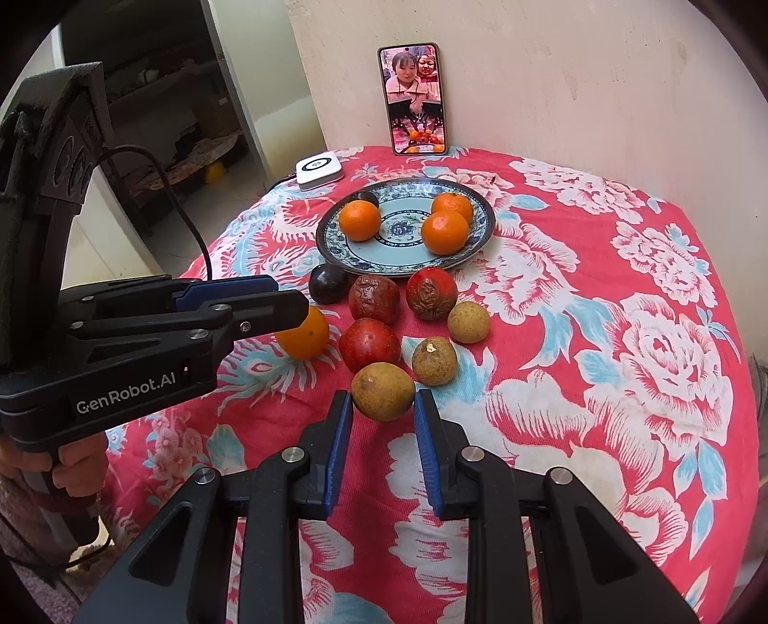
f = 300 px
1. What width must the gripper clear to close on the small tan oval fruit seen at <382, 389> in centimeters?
2.5
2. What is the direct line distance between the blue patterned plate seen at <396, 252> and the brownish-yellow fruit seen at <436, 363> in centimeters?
11.2
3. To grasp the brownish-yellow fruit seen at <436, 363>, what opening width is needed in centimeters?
2.3
